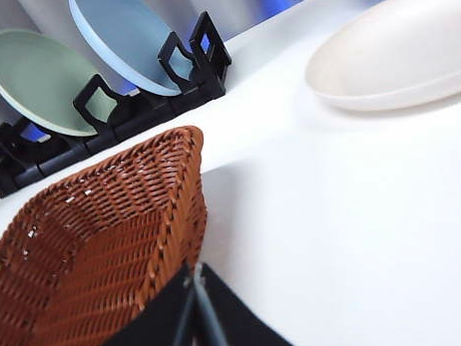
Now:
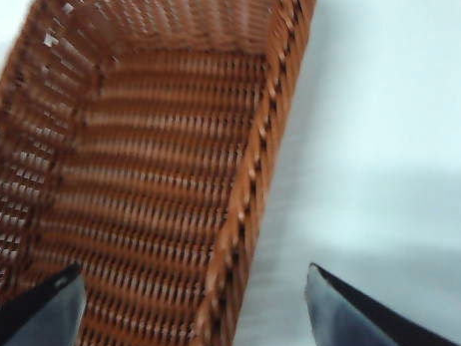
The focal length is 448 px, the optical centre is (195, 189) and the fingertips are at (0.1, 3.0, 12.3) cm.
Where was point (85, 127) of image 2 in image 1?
[57, 290]
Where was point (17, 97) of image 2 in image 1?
[0, 269]
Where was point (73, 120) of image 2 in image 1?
[47, 288]
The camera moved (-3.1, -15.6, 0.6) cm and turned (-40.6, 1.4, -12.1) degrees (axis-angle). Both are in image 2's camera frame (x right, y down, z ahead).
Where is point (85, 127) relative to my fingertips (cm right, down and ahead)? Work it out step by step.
Same point in image 1: (57, 290)
Lens distortion: small
Corrected for the turn = (57, 290) rotated by (40.6, -1.4, 12.1) degrees = (43, -86)
Shift in y = -86 - 127 = -213 px
Pixels from centre = -86 - 189 = -275 px
Depth = (focal length * move down - pixels from centre * move ahead) / shift = (448 * (-15.6) - (-275) * 0.6) / (-213) = (-6988.8 - (-165)) / (-213) = -6823.8 / (-213) = 32.0 cm
Right of the camera = (x - centre x) * depth / focal length = (85 - 195) * 32.0 / 448 = -7.9 cm
Down from the camera = (y - centre y) * depth / focal length = (127 - 189) * 32.0 / 448 = -4.4 cm
From the fingertips = (right, down, depth) - fingertips = (-7.9, -4.4, 32.0) - (0.1, 3.0, 12.3) = (-8.0, -7.4, 19.7) cm
Would closing now pinch that exact spot? no
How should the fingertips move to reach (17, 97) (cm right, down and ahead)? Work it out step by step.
Same point in image 1: (0, 269)
Lens distortion: small
Corrected for the turn = (0, 269) rotated by (40.6, -1.4, 12.1) degrees = (-27, -131)
Shift in y = -131 - 97 = -228 px
Pixels from centre = -131 - 189 = -320 px
Depth = (focal length * move down - pixels from centre * move ahead) / shift = (448 * (-15.6) - (-320) * 0.6) / (-228) = (-6988.8 - (-192)) / (-228) = -6796.8 / (-228) = 29.8 cm
Right of the camera = (x - centre x) * depth / focal length = (17 - 195) * 29.8 / 448 = -11.8 cm
Down from the camera = (y - centre y) * depth / focal length = (97 - 189) * 29.8 / 448 = -6.1 cm
From the fingertips = (right, down, depth) - fingertips = (-11.8, -6.1, 29.8) - (0.1, 3.0, 12.3) = (-11.9, -9.1, 17.5) cm
Would closing now pinch that exact spot? no
